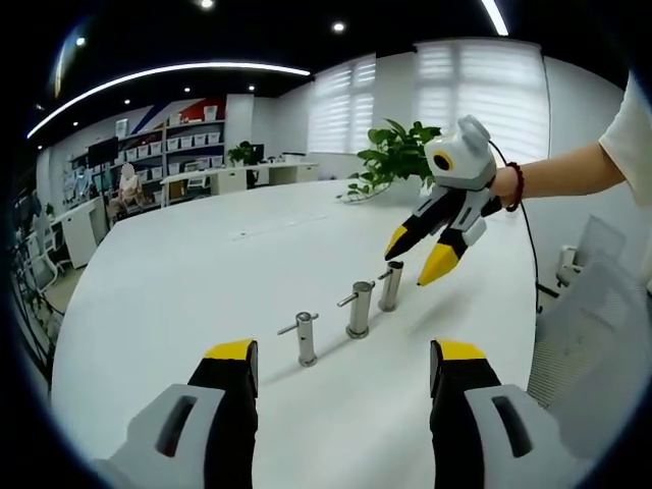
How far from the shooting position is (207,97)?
3.391 meters

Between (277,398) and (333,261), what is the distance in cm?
26.2

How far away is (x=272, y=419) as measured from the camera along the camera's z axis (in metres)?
0.130

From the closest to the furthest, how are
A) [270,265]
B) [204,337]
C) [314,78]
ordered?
[204,337], [270,265], [314,78]

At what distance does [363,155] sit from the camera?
832 millimetres

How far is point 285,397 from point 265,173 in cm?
457.7

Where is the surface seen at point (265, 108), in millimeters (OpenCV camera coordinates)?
(-1928, -3567, 4413)

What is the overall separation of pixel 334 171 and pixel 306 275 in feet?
11.692

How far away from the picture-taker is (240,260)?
364mm

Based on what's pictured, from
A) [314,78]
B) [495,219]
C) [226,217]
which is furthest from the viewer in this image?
[314,78]

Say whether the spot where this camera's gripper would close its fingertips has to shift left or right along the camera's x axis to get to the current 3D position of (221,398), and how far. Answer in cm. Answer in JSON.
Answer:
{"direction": "left", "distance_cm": 4.4}

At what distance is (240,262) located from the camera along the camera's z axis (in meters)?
0.358

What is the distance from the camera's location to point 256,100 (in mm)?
4169

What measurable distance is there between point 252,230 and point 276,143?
5333 mm

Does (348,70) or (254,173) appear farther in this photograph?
(254,173)

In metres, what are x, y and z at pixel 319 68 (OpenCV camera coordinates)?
(-0.435, -3.617, 3.210)

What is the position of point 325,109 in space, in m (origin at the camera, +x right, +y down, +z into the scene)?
(-0.288, -2.591, 3.421)

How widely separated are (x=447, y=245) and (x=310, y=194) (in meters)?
0.787

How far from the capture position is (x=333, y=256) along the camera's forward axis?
0.402 metres

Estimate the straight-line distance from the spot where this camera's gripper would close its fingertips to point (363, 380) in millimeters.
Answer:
90

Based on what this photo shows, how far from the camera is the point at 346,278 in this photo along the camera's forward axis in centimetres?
33.5

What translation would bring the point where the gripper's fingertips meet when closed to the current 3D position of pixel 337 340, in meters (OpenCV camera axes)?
(-0.007, 0.043, 0.106)

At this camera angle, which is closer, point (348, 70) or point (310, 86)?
point (348, 70)

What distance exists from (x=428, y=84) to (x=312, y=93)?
2603 mm

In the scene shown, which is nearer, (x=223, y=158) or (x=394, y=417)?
(x=394, y=417)

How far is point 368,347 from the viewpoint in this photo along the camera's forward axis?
21.3 cm

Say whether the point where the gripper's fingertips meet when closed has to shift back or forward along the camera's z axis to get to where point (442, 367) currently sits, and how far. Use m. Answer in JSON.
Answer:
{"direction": "back", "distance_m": 0.041}
